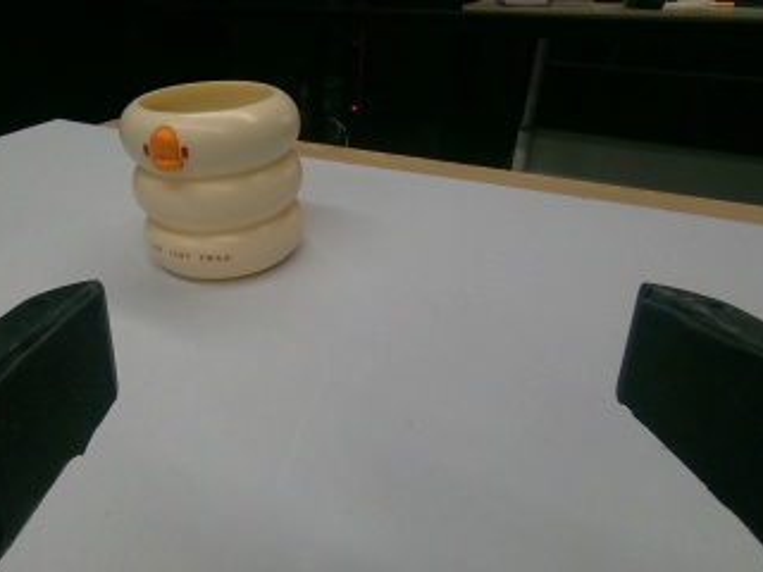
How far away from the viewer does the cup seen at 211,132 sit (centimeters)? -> 26.1 centimeters
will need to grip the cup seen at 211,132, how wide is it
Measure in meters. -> 0.097 meters
